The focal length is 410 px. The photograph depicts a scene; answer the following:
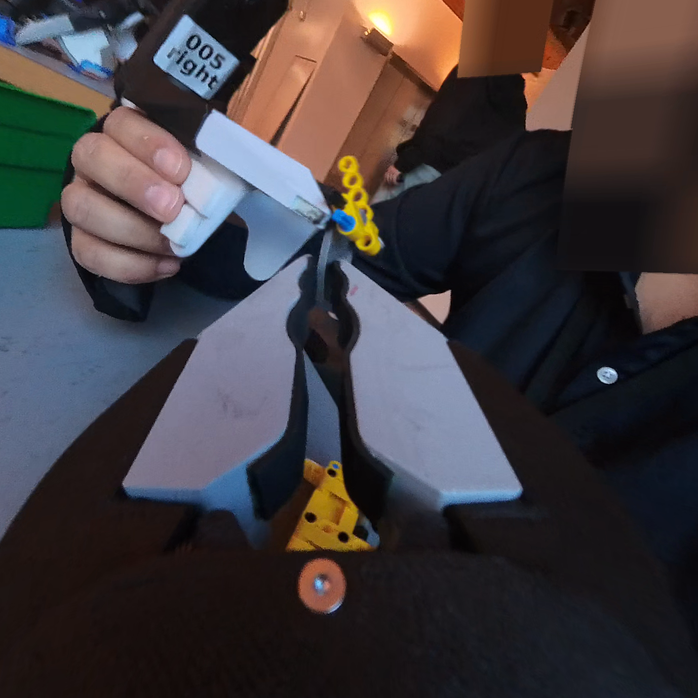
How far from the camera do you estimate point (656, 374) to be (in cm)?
29.1

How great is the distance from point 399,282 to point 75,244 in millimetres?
340

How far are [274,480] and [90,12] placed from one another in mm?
607

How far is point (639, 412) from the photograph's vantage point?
295 mm

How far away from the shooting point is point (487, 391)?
0.280 feet

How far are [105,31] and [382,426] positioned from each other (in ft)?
2.069

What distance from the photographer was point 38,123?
233mm

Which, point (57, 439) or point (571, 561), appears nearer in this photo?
point (571, 561)

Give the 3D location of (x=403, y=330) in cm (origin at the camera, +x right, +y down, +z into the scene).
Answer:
(1.3, -0.5, 9.9)

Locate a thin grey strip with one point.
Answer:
(323, 273)

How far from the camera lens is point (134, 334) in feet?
0.857

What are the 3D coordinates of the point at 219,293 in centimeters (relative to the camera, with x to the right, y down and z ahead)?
(-11.8, -5.3, 35.7)

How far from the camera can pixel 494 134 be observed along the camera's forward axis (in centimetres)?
119.5

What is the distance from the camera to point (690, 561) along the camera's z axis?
265 mm

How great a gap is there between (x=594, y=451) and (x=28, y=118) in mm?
434

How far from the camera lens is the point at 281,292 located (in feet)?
0.358
